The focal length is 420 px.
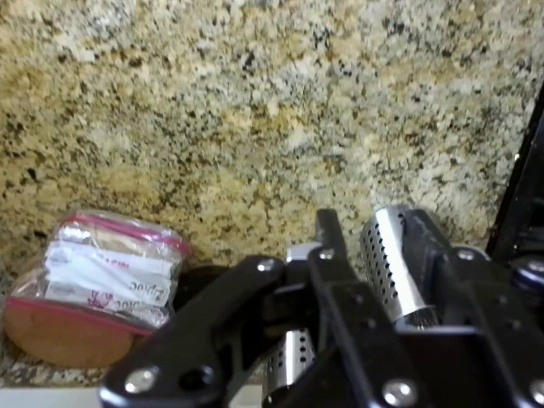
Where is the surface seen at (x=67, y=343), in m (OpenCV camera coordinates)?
(-0.298, 0.204, 0.627)

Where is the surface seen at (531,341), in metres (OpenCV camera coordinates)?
(0.051, 0.027, 0.079)

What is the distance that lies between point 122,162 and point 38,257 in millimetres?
232

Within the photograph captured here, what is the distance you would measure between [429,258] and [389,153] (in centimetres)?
41.0

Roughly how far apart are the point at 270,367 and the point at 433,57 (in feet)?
1.429

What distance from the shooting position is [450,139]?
0.508m

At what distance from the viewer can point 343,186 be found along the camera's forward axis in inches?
21.84

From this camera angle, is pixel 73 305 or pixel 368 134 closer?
pixel 368 134

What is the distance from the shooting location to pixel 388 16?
1.412 ft

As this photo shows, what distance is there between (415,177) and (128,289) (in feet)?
1.338

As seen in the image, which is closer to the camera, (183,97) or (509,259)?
(183,97)

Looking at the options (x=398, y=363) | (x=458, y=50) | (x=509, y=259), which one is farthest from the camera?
(x=509, y=259)

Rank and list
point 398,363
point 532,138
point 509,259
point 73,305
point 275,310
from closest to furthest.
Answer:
1. point 398,363
2. point 275,310
3. point 532,138
4. point 73,305
5. point 509,259

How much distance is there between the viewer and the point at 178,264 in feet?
1.946

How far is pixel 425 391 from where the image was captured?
67 millimetres

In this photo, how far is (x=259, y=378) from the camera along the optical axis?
2.123ft

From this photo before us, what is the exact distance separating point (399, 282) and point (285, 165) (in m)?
0.203

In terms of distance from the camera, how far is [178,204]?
583mm

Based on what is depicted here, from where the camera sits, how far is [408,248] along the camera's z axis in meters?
0.161

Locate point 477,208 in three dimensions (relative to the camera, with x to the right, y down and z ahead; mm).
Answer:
(289, 6, 566)

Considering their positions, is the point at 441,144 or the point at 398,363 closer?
the point at 398,363

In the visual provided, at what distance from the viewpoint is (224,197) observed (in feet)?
1.882

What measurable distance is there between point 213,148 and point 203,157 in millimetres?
20
